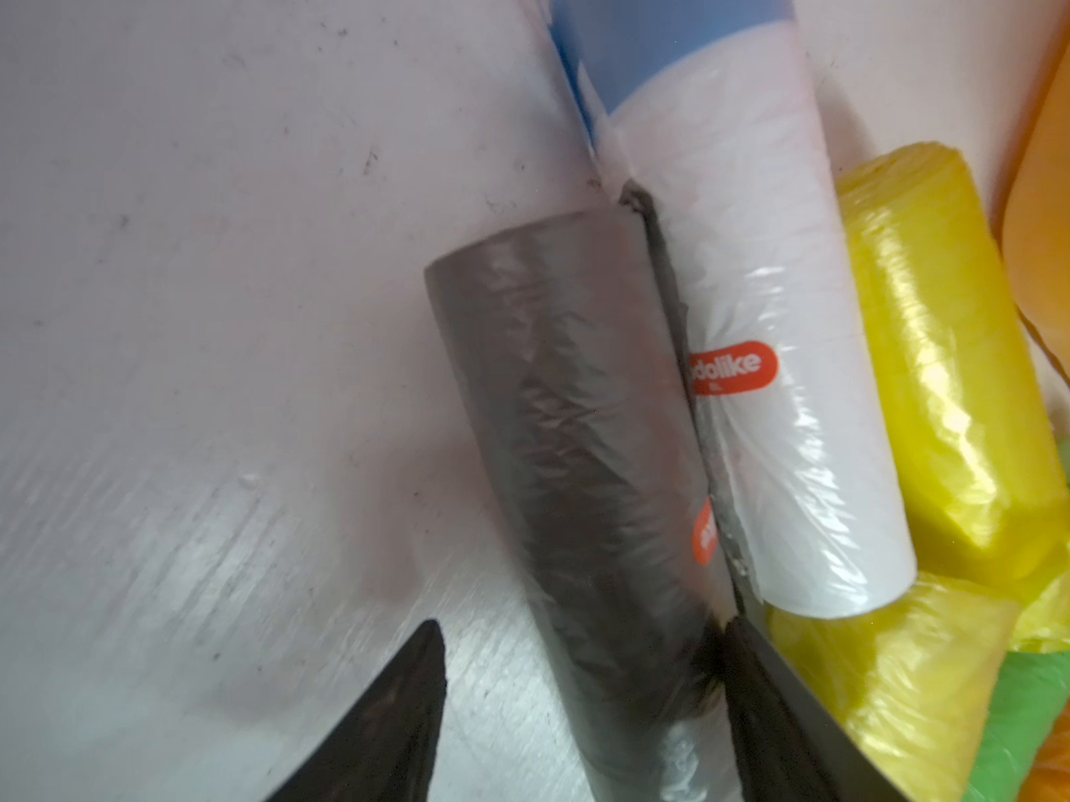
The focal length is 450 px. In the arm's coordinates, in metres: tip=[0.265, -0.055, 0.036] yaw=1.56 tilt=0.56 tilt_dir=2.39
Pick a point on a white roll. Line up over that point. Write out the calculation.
White roll: at (766, 349)
Spot straight below the gripper: (577, 647)
Offset right in the image ≈ 0.037 m
Offset up in the image ≈ 0.059 m
Image right, in the arm's axes = (cos(yaw), sin(yaw)) = (cos(1.56), sin(1.56)) = (0.011, 1.000)
Image up, in the arm's axes = (-sin(yaw), cos(yaw)) = (-1.000, 0.011)
Move = offset right · image right + offset up · image up = 0.037 · (0.011, 1.000) + 0.059 · (-1.000, 0.011) = (-0.059, 0.038) m
Goal = tip + move = (0.265, -0.055) + (-0.059, 0.038) = (0.206, -0.017) m
Length of the move = √((-0.059)² + 0.038²) = 0.070 m
Lined up already (within 0.02 m)? 0.070 ≥ 0.02, so no
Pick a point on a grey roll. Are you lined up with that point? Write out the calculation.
Grey roll: at (557, 418)
Spot straight below the gripper: (577, 647)
Offset right in the image ≈ -0.010 m
Offset up in the image ≈ 0.048 m
Image right, in the arm's axes = (cos(yaw), sin(yaw)) = (cos(1.56), sin(1.56)) = (0.011, 1.000)
Image up, in the arm's axes = (-sin(yaw), cos(yaw)) = (-1.000, 0.011)
Move = offset right · image right + offset up · image up = -0.010 · (0.011, 1.000) + 0.048 · (-1.000, 0.011) = (-0.048, -0.009) m
Goal = tip + move = (0.265, -0.055) + (-0.048, -0.009) = (0.217, -0.064) m
Length of the move = √((-0.048)² + (-0.009)²) = 0.049 m
Lined up (within 0.02 m)? 0.049 ≥ 0.02, so no
